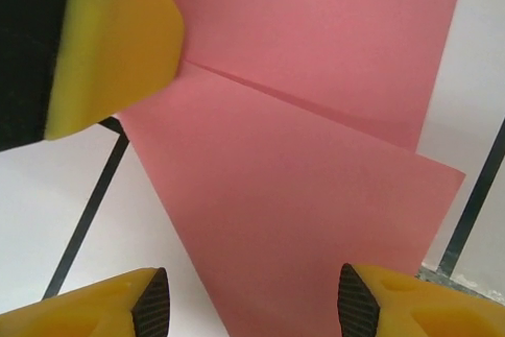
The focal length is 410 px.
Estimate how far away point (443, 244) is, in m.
0.11
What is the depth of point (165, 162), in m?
0.12
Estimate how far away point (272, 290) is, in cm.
11.8
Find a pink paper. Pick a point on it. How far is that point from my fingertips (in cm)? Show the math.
Where the fingertips would meet: pixel (253, 287), depth ≈ 9.3 cm
Pink paper: pixel (279, 194), depth ≈ 12.0 cm
Ahead = object depth − fingertip depth = 12.0 − 9.3 = 2.7 cm
Right of the fingertips ≈ 0.8 cm
Down from the fingertips ≈ -1.7 cm
Total distance = √(ahead² + right² + down²) = √(2.7² + 0.8² + (-1.7)²) = 3.3 cm
